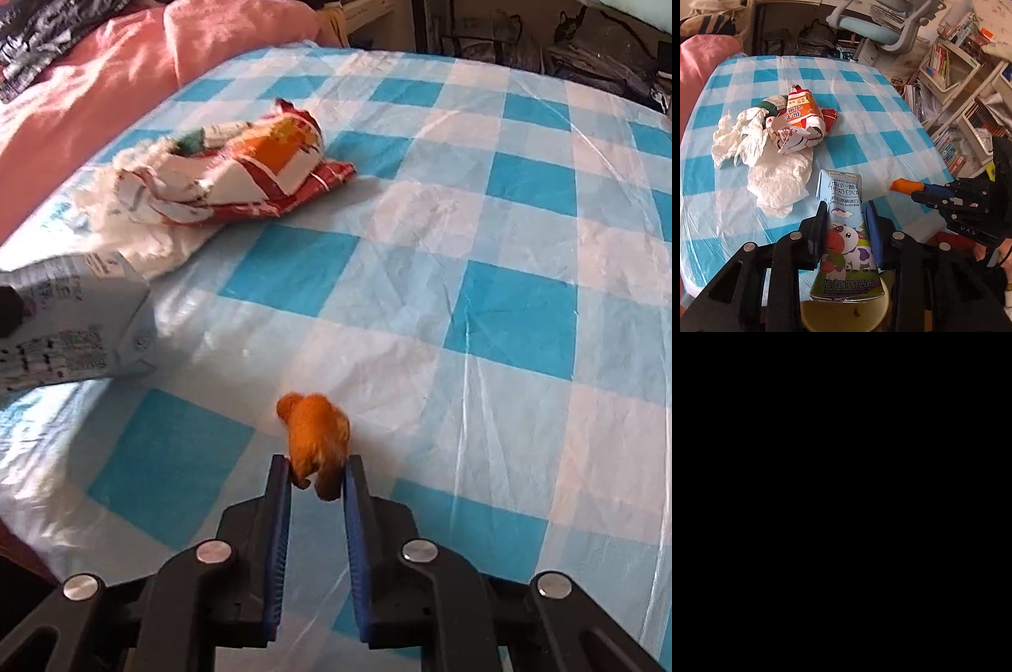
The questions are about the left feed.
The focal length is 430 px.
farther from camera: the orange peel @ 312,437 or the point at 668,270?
The point at 668,270 is deeper.
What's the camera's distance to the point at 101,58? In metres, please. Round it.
It's 0.44 m away.
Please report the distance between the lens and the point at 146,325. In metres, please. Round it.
About 0.16 m from the camera.
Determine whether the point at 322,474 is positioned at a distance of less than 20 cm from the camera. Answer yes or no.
yes
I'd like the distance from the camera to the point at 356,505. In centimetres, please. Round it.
About 9 cm from the camera.
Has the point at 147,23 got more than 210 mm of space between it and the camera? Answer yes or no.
yes
